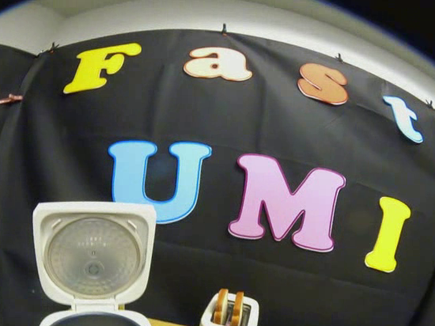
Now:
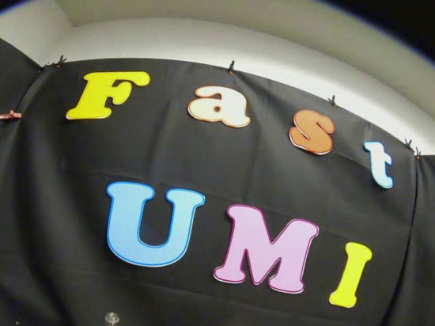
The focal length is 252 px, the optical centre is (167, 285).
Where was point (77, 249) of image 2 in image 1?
hidden
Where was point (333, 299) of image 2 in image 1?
[369, 261]
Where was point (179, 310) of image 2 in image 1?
[191, 270]
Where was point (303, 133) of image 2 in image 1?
[313, 84]
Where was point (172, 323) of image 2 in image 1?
[185, 284]
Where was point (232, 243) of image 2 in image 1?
[246, 194]
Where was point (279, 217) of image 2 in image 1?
[298, 167]
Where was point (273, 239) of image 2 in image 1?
[293, 190]
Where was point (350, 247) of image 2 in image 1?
[385, 202]
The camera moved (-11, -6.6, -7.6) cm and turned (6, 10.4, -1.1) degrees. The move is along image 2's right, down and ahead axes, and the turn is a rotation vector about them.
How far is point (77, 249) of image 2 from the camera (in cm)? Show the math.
In image 1: hidden, so can't triangulate
Depth by eye: about 84.2 cm
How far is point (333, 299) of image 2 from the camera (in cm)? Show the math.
In image 1: (369, 261)
Lens distortion: too large to triangulate
Depth by eye: about 87.4 cm
